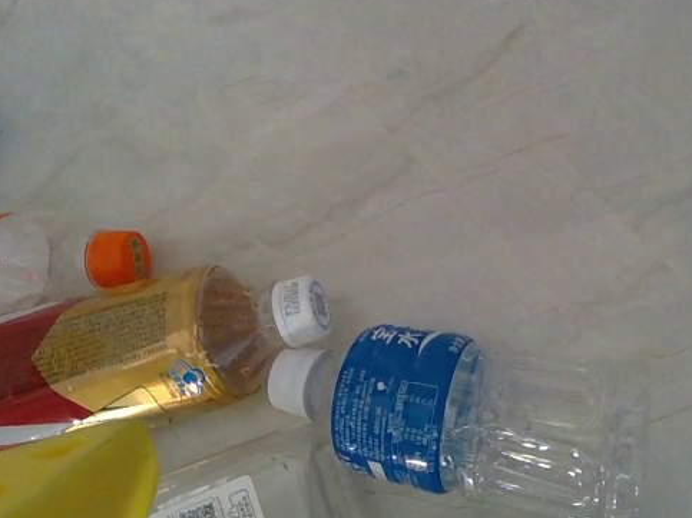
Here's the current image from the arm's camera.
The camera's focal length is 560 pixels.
**Question:** From the camera's view, does the orange cap @ [119, 258] sit left or right of the gripper? Return JSON.
**Answer:** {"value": "left"}

**Question:** left or right: which way does the orange cap @ [119, 258] go to reach the blue-labelled bottle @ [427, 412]? Return JSON.
**Answer:** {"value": "right"}

**Question:** Starting at the blue-labelled bottle in the picture, would you move down or up to reach the orange cap @ [119, 258]? Return JSON.
**Answer:** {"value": "up"}

